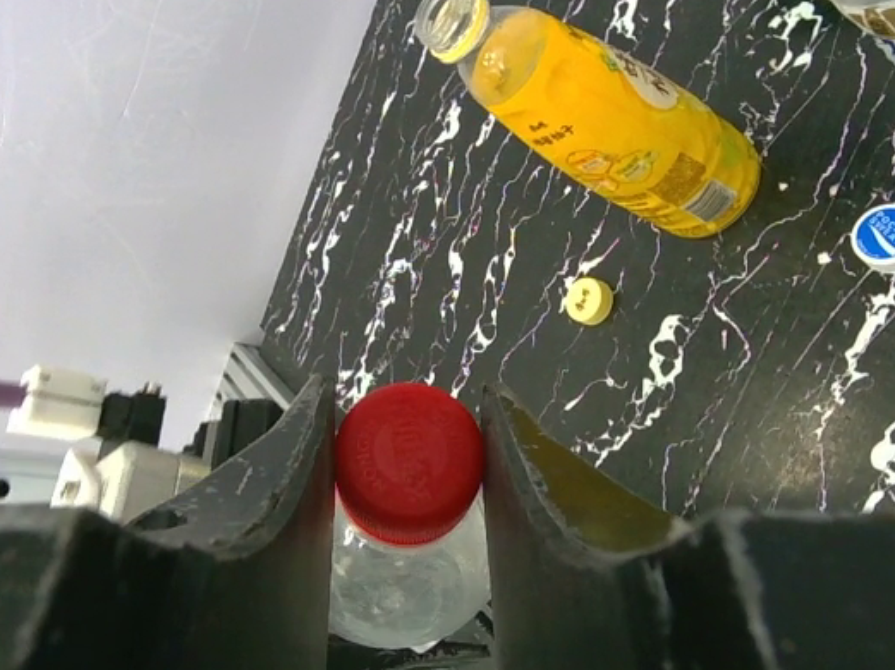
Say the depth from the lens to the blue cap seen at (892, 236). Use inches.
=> approximately 12.0 inches
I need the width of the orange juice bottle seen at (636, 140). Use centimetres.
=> approximately 5.8 centimetres
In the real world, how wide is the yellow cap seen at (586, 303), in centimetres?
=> approximately 3.1 centimetres
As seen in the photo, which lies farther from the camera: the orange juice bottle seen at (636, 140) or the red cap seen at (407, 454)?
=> the orange juice bottle
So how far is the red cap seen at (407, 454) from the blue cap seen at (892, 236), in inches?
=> approximately 11.3 inches
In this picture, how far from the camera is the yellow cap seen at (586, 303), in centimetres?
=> approximately 44.0 centimetres
